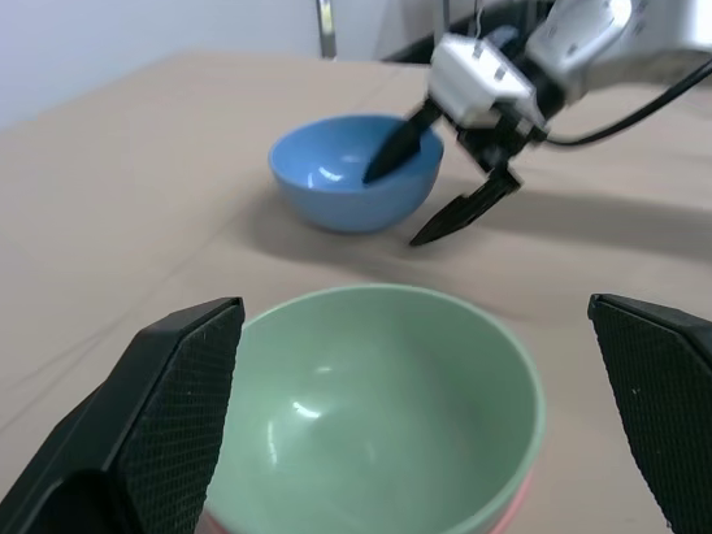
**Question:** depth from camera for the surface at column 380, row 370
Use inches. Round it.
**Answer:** 11 inches

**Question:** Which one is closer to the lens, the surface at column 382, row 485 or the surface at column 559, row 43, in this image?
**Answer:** the surface at column 382, row 485

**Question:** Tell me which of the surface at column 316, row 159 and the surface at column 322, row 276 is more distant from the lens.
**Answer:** the surface at column 316, row 159

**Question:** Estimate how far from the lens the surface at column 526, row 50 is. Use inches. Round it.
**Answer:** 12 inches

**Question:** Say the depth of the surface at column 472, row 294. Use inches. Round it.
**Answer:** 13 inches

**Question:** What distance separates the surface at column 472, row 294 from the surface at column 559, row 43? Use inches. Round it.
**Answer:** 6 inches

